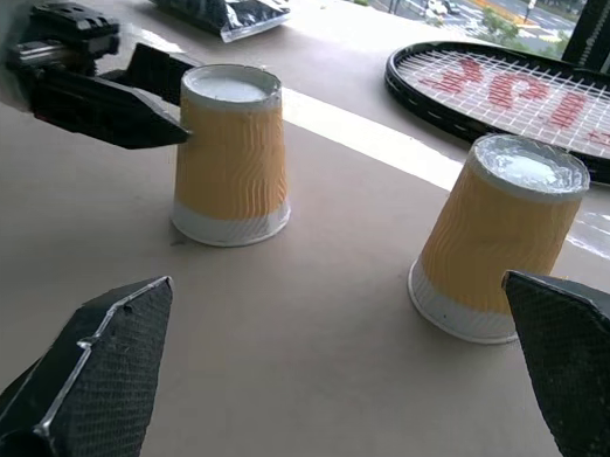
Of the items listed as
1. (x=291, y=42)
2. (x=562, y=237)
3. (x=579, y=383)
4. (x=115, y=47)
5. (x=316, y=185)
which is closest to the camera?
(x=579, y=383)

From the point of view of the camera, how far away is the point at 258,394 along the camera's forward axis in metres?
0.195

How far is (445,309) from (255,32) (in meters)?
0.404

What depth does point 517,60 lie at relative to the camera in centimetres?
52.3

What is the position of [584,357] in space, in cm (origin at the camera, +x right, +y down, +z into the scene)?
(4.5, 2.1, 7.4)

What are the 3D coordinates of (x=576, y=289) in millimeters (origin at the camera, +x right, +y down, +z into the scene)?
(47, 11, 80)

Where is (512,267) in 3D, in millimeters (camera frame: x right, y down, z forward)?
(91, 17, 202)

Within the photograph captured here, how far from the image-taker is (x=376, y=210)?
1.003 ft

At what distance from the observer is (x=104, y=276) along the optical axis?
0.239 m

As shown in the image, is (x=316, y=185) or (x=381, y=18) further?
(x=381, y=18)

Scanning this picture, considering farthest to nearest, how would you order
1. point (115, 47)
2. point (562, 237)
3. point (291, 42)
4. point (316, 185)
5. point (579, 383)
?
1. point (291, 42)
2. point (316, 185)
3. point (115, 47)
4. point (562, 237)
5. point (579, 383)

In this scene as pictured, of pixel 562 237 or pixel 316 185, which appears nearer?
pixel 562 237

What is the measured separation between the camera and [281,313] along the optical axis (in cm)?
23.2

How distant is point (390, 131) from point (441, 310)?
20.3 cm

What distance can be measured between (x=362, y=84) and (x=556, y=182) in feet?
0.985

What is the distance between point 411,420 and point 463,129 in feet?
0.860

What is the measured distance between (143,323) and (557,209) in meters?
0.170

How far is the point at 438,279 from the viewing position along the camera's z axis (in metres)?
0.227

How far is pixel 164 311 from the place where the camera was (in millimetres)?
96

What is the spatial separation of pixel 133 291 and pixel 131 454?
0.091 feet

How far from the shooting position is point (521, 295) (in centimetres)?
9.3

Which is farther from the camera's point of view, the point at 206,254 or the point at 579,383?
the point at 206,254

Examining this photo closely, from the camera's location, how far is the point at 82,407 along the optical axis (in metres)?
0.062
